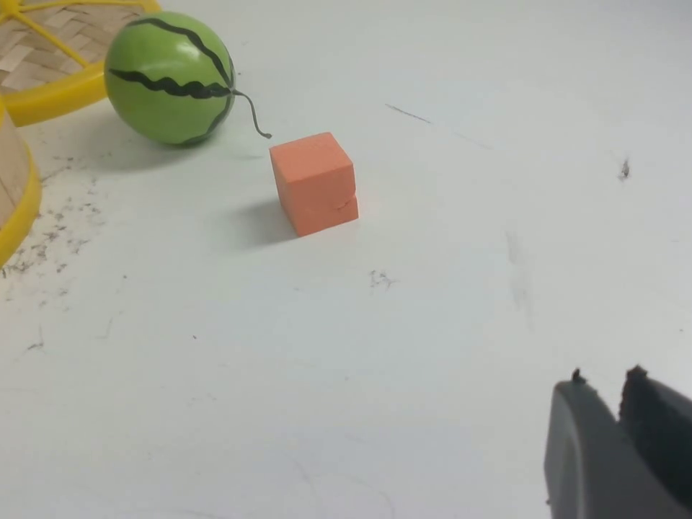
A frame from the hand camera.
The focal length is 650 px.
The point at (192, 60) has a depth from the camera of 372 millimeters.
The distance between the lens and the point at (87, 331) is 307 millimeters.
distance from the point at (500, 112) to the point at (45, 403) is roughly 305 millimeters
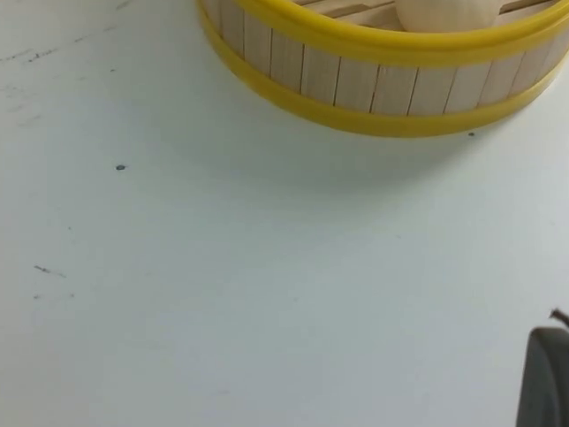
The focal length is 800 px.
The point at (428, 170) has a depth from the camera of 400 millimeters.
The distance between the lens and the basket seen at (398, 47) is 355 millimeters.
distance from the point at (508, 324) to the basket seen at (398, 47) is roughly 133 millimeters
